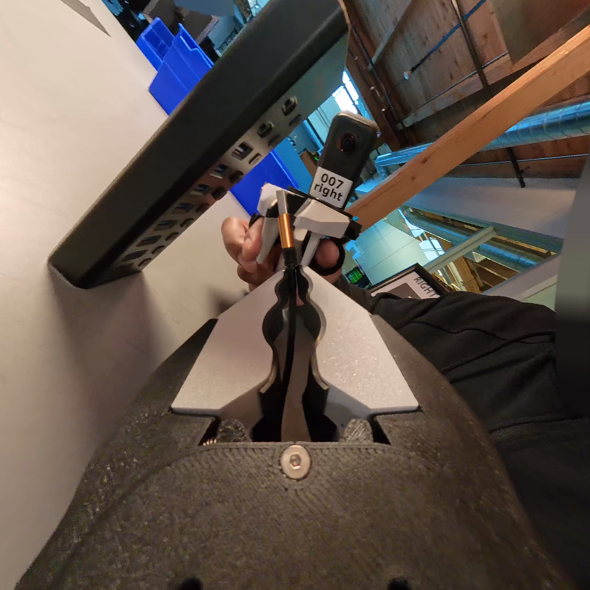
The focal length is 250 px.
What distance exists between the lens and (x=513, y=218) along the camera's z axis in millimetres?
2641

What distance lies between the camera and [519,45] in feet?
4.724

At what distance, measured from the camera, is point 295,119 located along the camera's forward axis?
120 millimetres

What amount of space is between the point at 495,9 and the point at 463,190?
278.4 cm

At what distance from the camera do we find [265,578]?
1.47 inches

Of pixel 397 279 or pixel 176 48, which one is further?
pixel 397 279

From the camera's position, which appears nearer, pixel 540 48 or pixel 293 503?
pixel 293 503

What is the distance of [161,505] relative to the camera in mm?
45

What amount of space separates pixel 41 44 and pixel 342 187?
0.307 metres

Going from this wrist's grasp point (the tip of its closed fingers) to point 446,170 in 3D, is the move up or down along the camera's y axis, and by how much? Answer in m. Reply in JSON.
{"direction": "up", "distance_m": 0.777}

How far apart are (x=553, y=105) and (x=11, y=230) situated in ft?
9.680

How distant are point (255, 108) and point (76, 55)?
34.3 cm

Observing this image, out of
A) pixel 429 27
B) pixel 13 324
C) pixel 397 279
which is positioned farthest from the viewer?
pixel 429 27

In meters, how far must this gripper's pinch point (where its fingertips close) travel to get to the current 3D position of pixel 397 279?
0.704

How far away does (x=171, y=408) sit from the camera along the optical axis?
0.064 m

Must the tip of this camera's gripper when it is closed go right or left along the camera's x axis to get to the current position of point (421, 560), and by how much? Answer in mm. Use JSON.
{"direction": "right", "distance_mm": 20}

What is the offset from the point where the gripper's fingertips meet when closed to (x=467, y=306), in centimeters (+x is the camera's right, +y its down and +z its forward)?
(25.4, 3.2, 21.3)

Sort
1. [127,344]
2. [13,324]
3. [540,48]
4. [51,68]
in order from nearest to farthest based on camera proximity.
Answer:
[13,324] → [127,344] → [51,68] → [540,48]

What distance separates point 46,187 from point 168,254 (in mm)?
79

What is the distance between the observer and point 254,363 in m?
0.077

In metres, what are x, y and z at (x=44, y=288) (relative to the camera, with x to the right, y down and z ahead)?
(-0.118, -0.003, 0.116)

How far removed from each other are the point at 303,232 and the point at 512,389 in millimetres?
271

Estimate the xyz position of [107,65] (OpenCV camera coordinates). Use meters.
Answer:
(-0.244, -0.299, 0.322)

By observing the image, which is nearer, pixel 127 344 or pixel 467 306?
pixel 127 344

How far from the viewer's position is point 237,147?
106 millimetres

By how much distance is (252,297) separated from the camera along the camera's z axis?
0.349 feet

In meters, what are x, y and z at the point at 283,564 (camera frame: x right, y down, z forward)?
(-0.002, 0.042, 0.039)
